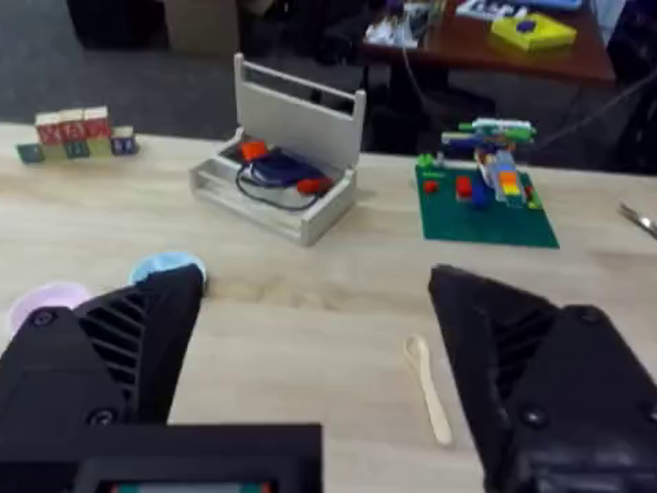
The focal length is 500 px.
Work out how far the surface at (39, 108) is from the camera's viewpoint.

257.5 centimetres

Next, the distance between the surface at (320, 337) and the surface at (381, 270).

11.7 centimetres

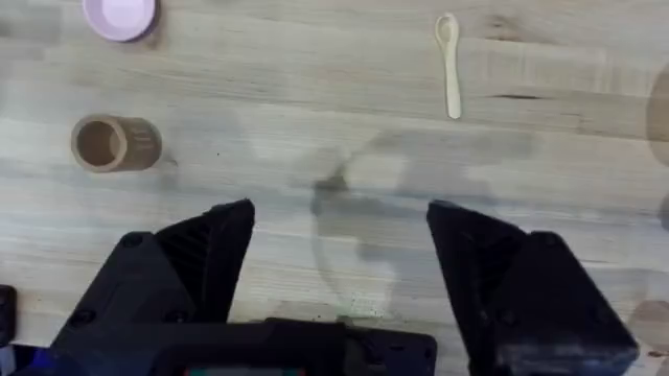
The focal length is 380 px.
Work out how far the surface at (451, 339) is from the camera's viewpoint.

44.1 centimetres

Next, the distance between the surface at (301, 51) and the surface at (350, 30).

5.8 centimetres

